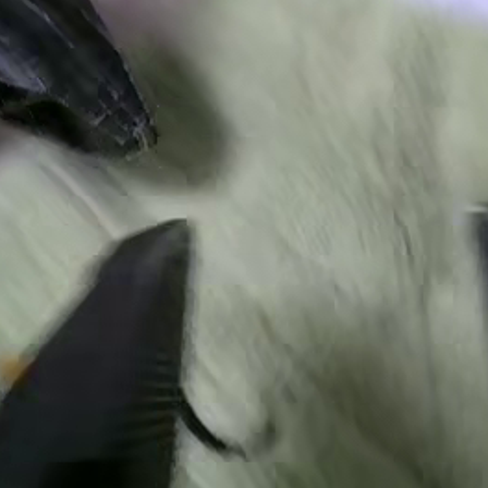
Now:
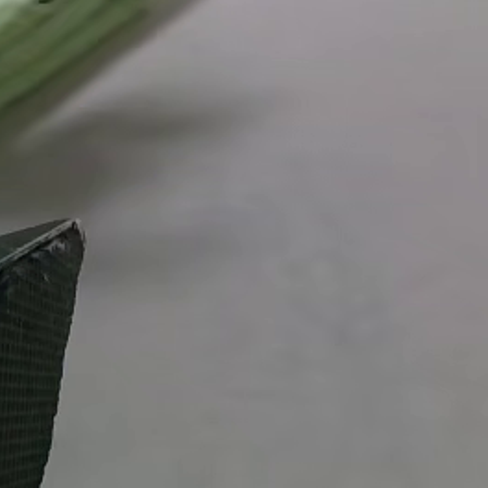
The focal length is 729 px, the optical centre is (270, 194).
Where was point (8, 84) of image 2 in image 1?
out of view
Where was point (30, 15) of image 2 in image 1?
out of view
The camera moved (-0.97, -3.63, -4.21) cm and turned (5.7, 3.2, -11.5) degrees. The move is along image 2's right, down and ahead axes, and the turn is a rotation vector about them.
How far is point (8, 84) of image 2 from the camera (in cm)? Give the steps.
Match in image 1: out of view, so can't triangulate
Estimated depth ~ 35.8 cm
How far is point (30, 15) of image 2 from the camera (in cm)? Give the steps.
Match in image 1: out of view, so can't triangulate
Estimated depth ~ 35.7 cm
